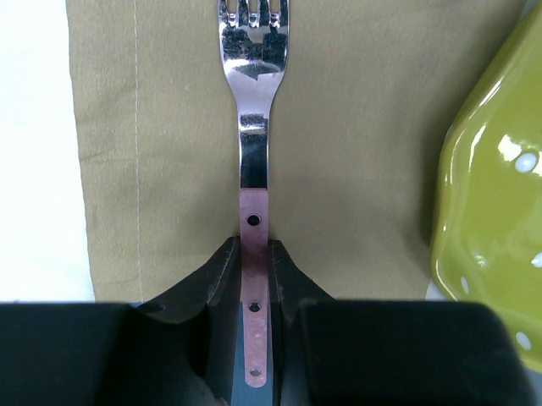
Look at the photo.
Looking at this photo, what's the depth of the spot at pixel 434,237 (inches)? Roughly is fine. Roughly 5 in.
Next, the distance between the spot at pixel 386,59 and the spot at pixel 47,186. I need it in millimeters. Looks like 141 mm.
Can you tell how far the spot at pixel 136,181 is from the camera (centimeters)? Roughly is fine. Its depth is about 13 cm.
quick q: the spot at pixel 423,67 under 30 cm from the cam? Yes.
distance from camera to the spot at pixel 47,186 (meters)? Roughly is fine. That's 0.14 m.
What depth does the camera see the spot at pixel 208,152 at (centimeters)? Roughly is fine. 13 cm.
